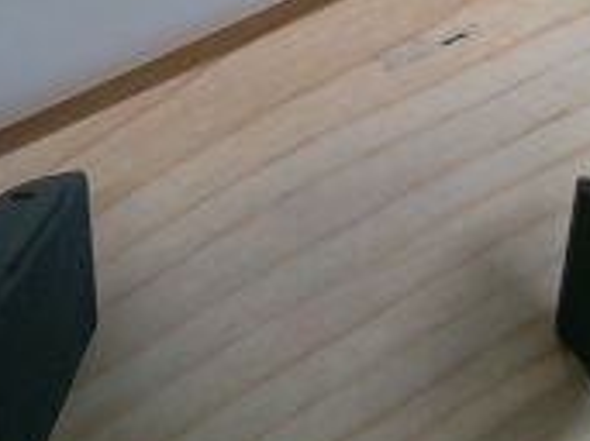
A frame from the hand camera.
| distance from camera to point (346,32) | 13.1 centimeters |
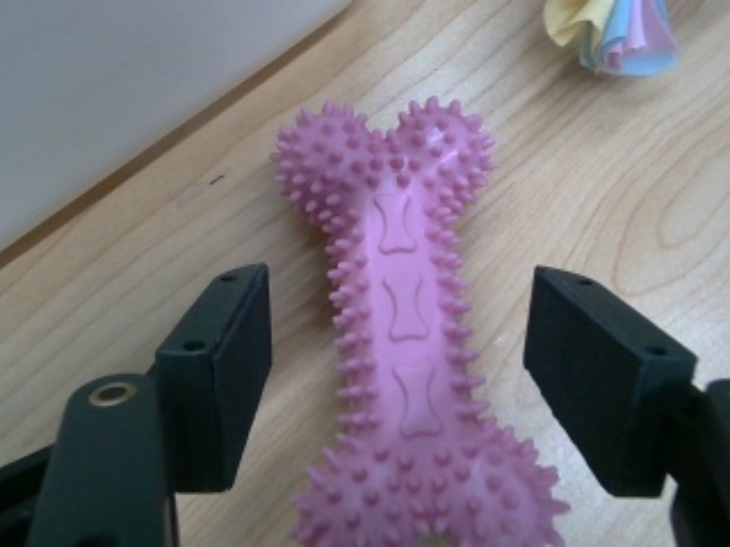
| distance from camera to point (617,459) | 7.1 centimeters |
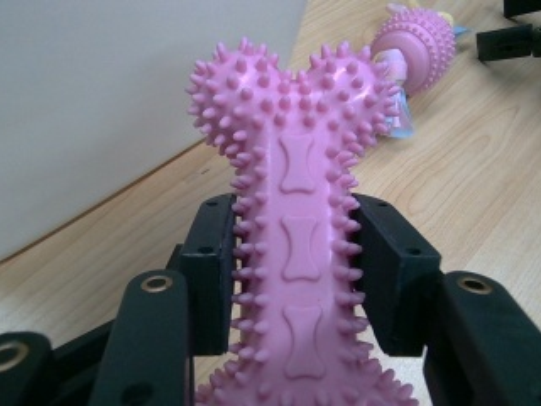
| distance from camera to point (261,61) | 9.4 centimeters |
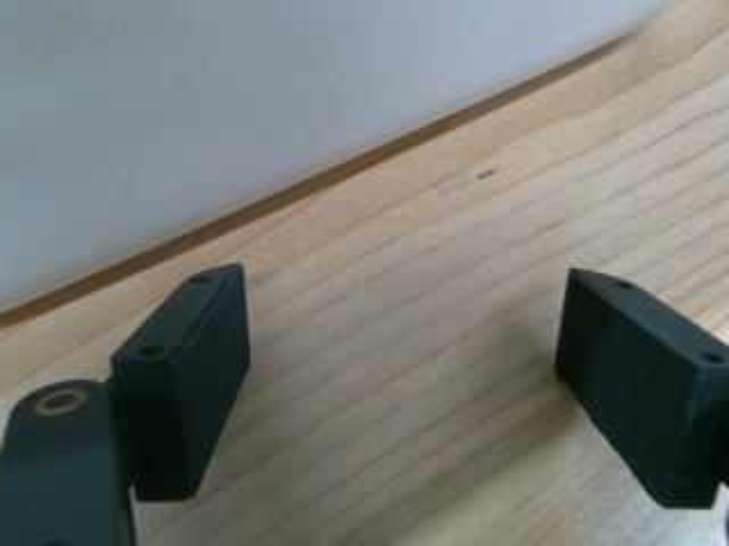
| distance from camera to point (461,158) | 13.5 centimeters |
